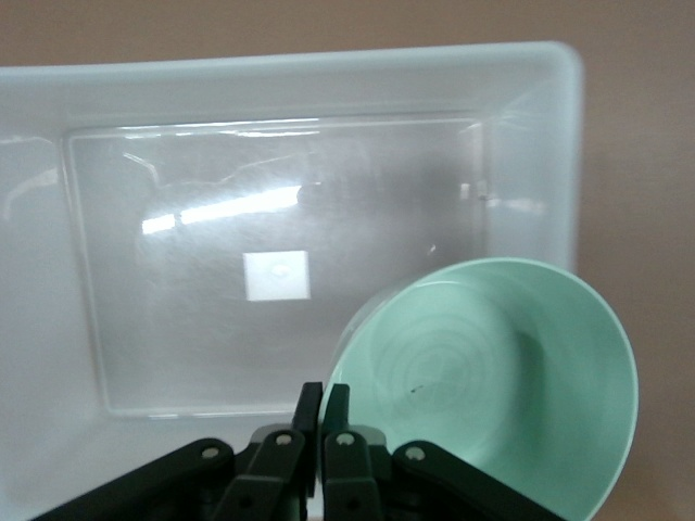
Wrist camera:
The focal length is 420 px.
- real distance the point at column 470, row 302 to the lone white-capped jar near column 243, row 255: no lone white-capped jar visible
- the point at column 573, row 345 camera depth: 17.7 cm
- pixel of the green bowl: column 510, row 380
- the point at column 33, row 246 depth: 26.5 cm
